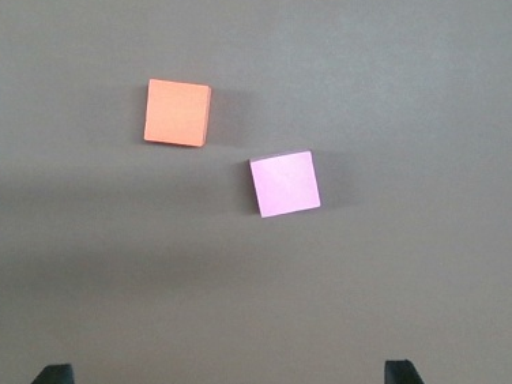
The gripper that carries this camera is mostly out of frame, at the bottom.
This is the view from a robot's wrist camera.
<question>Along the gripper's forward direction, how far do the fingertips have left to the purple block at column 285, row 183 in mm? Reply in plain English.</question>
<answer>Estimated 380 millimetres.</answer>
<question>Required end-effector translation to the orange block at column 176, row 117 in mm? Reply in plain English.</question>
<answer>Estimate: 76 millimetres to the left, 77 millimetres up and 379 millimetres forward.</answer>
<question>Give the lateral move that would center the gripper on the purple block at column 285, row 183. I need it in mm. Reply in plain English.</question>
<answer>I'd say 34 millimetres to the right.</answer>
